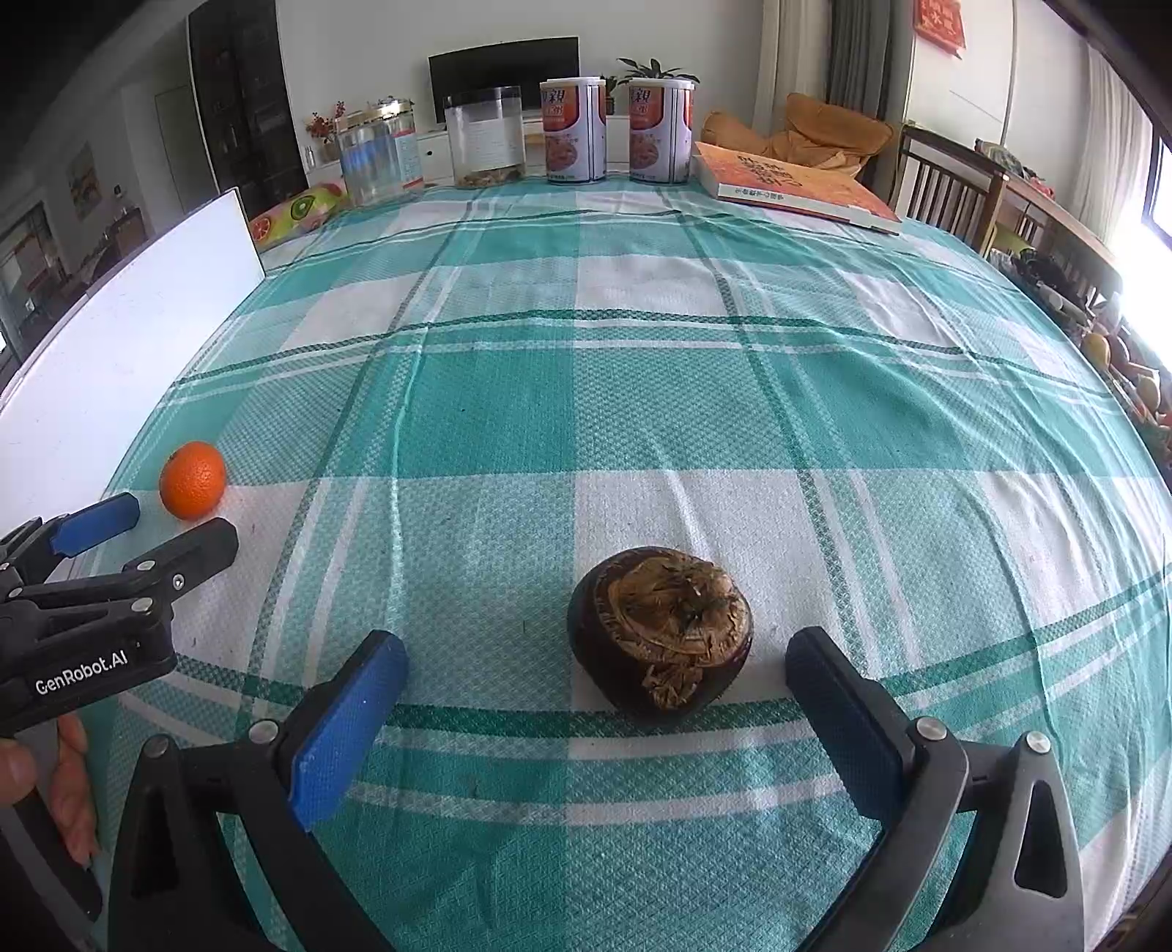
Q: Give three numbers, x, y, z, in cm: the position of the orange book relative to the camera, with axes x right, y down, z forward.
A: (13.4, -30.9, 33.0)
